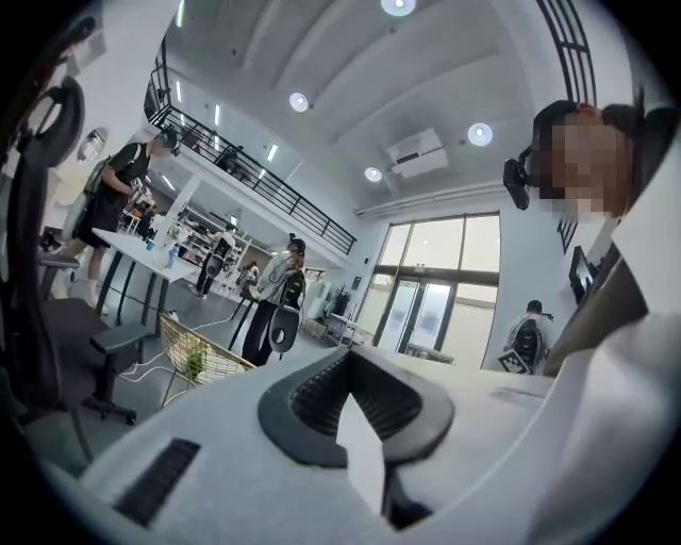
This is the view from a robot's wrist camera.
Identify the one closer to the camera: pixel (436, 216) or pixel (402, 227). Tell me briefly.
Pixel (436, 216), by the look of it.
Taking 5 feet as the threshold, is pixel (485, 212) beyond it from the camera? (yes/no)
Yes.
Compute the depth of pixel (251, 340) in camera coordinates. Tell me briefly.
Maybe 5 feet.
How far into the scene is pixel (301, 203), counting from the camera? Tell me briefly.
15 feet or so.
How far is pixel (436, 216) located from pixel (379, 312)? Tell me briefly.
Best guess: 11 feet.
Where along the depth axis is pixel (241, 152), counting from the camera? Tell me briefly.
Close to 11 feet.
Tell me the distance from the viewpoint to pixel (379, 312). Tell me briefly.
That's 15 feet.
